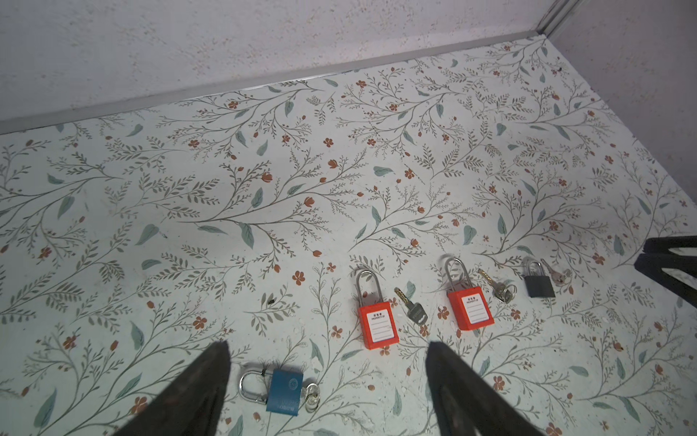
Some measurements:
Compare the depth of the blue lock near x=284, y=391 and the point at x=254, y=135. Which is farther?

point at x=254, y=135

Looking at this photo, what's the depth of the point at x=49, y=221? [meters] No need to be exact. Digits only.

0.32

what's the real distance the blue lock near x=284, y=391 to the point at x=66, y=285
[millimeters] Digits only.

289

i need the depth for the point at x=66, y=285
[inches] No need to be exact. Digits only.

12

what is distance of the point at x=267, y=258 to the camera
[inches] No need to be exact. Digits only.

13

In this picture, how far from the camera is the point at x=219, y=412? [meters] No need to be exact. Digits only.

0.09

